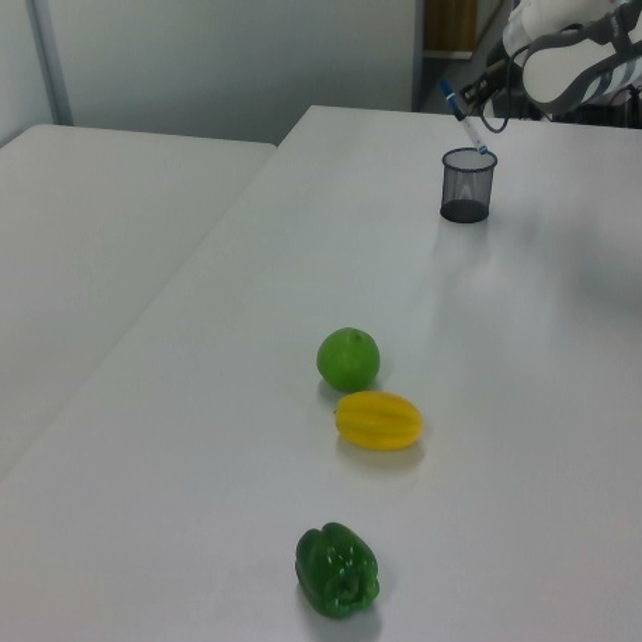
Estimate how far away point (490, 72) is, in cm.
129.2
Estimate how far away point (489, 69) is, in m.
1.293
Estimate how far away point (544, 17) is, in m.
1.167
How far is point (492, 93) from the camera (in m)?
1.333
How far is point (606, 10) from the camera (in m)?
1.114
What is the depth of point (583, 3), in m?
1.118
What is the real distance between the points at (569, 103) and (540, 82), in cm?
4.7
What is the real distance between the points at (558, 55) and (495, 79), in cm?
21.7
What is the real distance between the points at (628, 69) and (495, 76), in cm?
21.3
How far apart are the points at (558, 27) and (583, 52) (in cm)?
12.7
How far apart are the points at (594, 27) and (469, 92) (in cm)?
29.3
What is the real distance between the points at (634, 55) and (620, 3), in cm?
13.4
